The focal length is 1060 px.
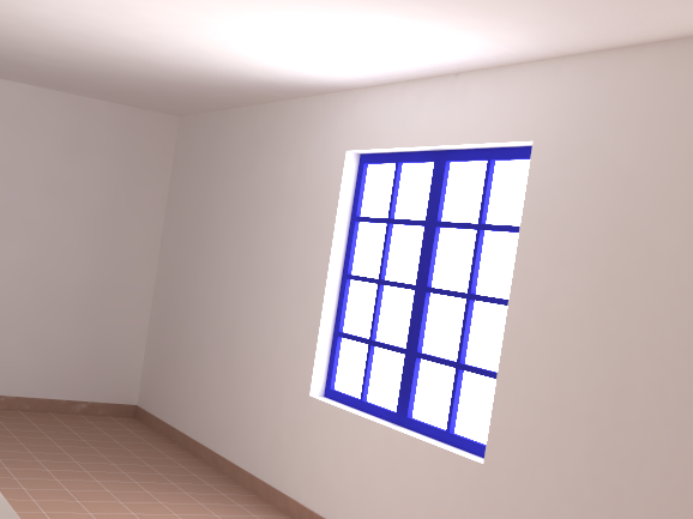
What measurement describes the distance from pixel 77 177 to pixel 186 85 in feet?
6.04

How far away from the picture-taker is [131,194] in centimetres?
864

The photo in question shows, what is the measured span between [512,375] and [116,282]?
4.83 meters

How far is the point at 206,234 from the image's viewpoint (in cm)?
790

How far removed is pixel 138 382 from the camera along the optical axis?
8760mm

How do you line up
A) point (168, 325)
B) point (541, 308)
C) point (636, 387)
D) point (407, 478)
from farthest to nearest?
point (168, 325) > point (407, 478) > point (541, 308) > point (636, 387)

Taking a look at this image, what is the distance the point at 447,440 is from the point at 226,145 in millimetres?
3504

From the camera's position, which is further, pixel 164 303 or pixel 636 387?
pixel 164 303

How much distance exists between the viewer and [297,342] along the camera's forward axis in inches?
251

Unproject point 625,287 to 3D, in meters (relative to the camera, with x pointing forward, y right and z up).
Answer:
(4.03, 1.06, -0.11)

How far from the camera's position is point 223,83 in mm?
6676

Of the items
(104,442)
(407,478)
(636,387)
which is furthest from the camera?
(104,442)

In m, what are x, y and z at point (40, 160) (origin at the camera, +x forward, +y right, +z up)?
(8.28, -2.37, 0.77)

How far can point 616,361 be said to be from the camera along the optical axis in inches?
158

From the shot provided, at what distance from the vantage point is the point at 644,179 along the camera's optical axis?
4022 mm

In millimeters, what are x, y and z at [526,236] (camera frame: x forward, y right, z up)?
(4593, 780, 98)

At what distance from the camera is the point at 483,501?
4596 millimetres

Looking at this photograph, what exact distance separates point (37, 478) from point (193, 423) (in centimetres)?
165

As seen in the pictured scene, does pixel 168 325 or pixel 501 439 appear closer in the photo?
pixel 501 439

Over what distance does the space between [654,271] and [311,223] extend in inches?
113

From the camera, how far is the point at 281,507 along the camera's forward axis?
6.24 metres

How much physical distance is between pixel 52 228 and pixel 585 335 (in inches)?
209

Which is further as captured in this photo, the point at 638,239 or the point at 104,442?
the point at 104,442
